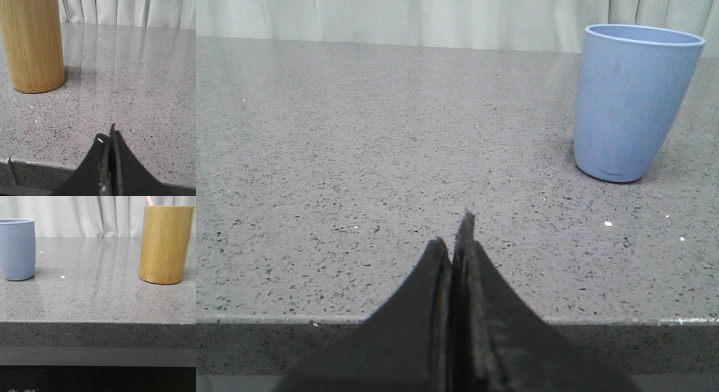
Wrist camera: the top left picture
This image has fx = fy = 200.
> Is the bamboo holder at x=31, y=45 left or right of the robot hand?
I'd say left.
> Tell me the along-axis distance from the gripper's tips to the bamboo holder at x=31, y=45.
16.8 cm more.
